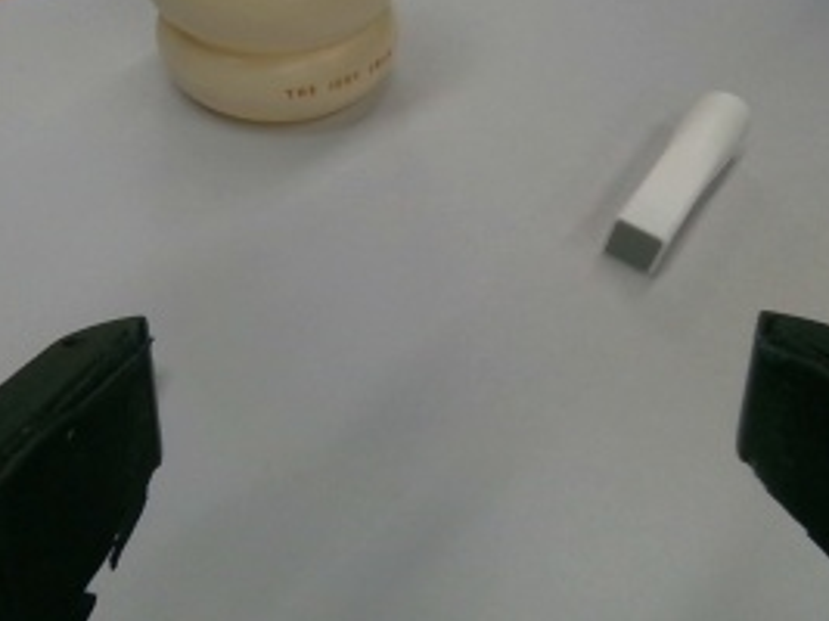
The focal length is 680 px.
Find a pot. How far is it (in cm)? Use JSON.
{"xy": [268, 20], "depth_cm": 23.9}
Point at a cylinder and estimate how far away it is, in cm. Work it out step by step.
Location: (681, 181)
Edge pixels: (655, 163), (706, 198)
Size in pixels = √((706 - 655)² + (198 - 163)²) = 62 px
Actual size ≈ 2.3 cm
Distance = focal length × actual size / size in pixels = 680 × 2.3 / 62 = 25.2 cm
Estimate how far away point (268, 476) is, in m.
0.193
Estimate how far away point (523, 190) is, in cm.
26.7
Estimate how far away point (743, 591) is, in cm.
17.8
